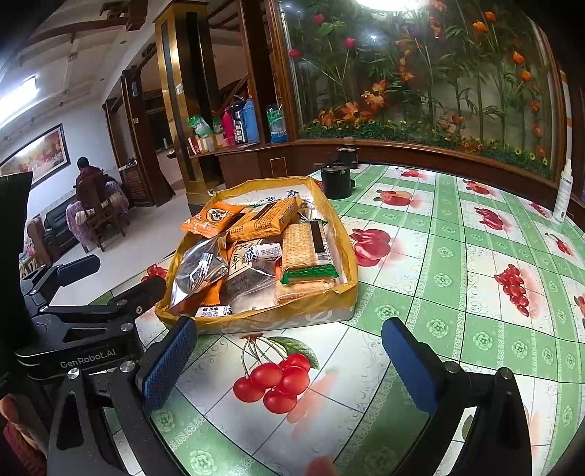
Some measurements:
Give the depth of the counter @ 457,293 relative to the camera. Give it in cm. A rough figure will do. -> It's 19 cm away.
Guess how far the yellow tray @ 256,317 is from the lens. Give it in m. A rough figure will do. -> Roughly 0.17 m.
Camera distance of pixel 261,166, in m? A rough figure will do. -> That's 1.46 m.
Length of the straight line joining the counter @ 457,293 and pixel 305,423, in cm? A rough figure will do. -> Close to 20 cm.
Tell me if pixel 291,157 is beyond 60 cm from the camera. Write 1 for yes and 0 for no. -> 1
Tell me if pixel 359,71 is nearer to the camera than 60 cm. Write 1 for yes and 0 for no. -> 0
